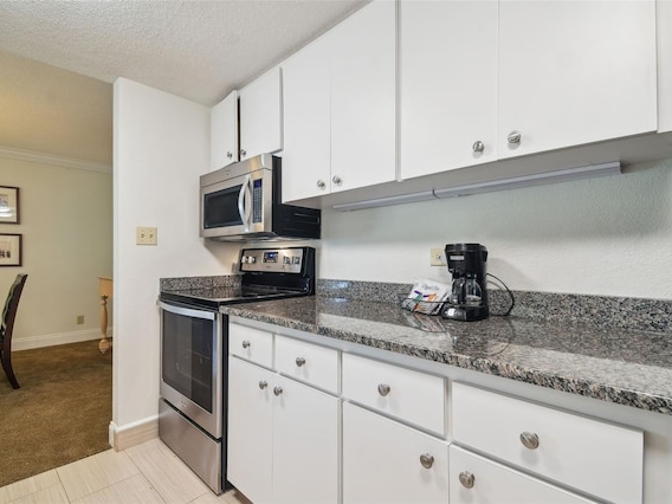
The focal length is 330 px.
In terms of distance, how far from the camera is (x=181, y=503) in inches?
59.8

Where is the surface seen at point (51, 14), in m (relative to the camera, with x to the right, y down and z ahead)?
(-1.26, -1.05, 1.47)

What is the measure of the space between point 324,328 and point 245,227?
995mm

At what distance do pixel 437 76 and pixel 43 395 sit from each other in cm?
354

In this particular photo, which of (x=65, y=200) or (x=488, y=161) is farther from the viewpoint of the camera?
(x=65, y=200)

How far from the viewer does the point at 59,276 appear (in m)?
4.08

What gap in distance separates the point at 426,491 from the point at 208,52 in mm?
2097

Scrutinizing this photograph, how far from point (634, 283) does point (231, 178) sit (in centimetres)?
192

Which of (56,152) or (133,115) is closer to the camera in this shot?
(133,115)

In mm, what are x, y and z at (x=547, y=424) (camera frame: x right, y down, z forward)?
(437, 356, 693)

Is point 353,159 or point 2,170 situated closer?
point 353,159

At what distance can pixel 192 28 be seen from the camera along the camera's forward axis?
157 centimetres

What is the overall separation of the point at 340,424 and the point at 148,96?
7.17 feet

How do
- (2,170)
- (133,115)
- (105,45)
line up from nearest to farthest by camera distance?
(105,45) < (133,115) < (2,170)

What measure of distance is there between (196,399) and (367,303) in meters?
1.00

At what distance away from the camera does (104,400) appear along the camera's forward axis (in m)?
2.57

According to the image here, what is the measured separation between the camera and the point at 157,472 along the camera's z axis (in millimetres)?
1745

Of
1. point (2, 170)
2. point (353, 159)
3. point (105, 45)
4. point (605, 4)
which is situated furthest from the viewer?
point (2, 170)

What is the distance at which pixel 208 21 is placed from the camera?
153 centimetres

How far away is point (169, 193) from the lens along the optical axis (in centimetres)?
219

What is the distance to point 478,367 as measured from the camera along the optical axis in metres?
0.76

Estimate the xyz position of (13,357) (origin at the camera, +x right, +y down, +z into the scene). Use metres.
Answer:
(-3.45, 1.13, 3.56)

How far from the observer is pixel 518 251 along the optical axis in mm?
1316
